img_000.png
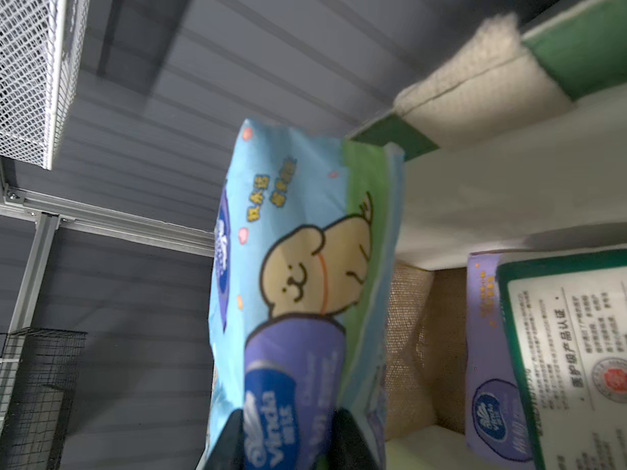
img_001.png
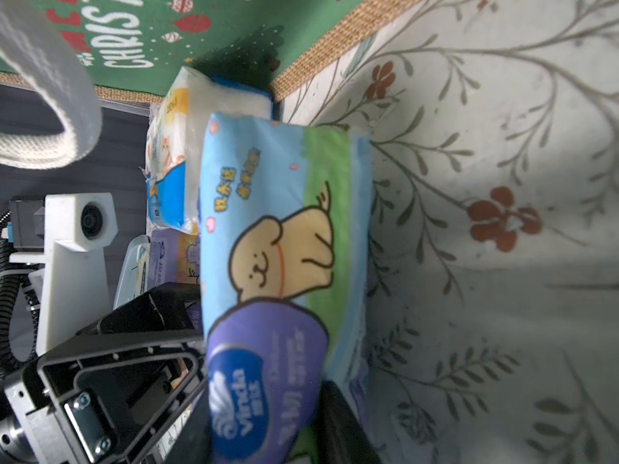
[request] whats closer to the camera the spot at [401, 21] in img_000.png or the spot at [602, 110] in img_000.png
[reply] The spot at [602, 110] in img_000.png.
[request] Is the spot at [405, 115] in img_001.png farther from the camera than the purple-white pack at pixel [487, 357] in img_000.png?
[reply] No.
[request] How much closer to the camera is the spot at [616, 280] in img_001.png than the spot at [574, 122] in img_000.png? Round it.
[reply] 0.02 metres.
